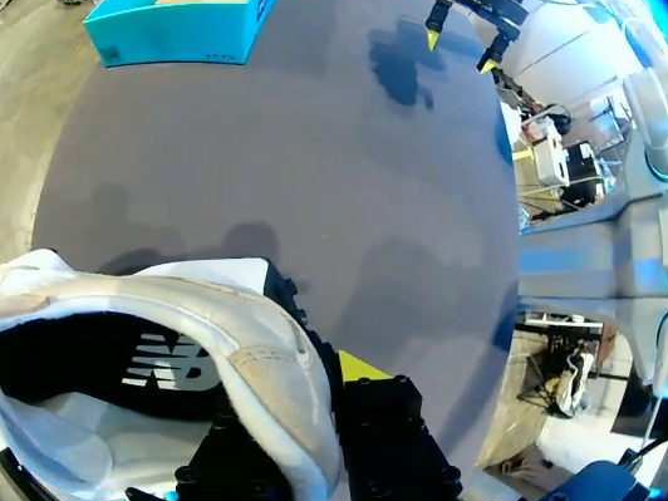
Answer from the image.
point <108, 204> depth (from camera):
28 cm
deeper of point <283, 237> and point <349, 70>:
Point <349, 70>
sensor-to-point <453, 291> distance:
44 cm
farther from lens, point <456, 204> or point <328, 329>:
Point <456, 204>
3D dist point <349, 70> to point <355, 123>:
13 cm
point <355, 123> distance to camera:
41 cm
